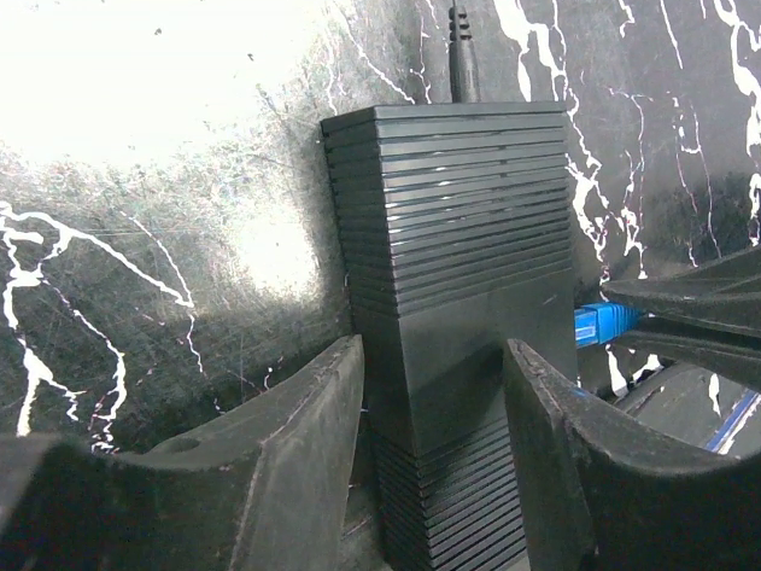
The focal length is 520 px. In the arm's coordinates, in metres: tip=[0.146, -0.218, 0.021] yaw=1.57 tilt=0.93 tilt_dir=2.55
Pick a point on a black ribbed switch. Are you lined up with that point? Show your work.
Black ribbed switch: at (450, 178)
Where the gripper would land if it went straight down: (430, 348)
Offset right in the picture ≈ 0.000 m
Offset up in the picture ≈ 0.047 m
Picture right, in the arm's axes = (cos(yaw), sin(yaw)) = (cos(1.57), sin(1.57)) = (0.001, 1.000)
Picture up, in the arm's axes = (-sin(yaw), cos(yaw)) = (-1.000, 0.001)
Move = offset right * picture right + offset up * picture up = 0.000 * (0.001, 1.000) + 0.047 * (-1.000, 0.001) = (-0.047, 0.000) m
Target = tip + move = (0.146, -0.218) + (-0.047, 0.000) = (0.099, -0.218) m
Distance to move = sqrt((-0.047)^2 + 0.000^2) = 0.047 m
Lined up (within 0.02 m)? 0.047 >= 0.02, so no
